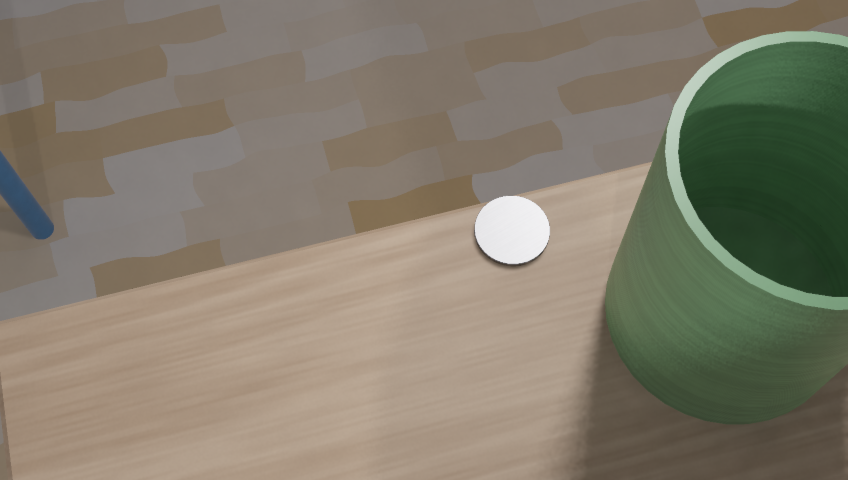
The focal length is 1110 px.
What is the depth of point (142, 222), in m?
1.338
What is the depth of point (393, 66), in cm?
142.8
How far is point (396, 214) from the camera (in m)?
1.342
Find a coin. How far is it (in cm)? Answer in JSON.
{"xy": [512, 230], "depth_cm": 35.6}
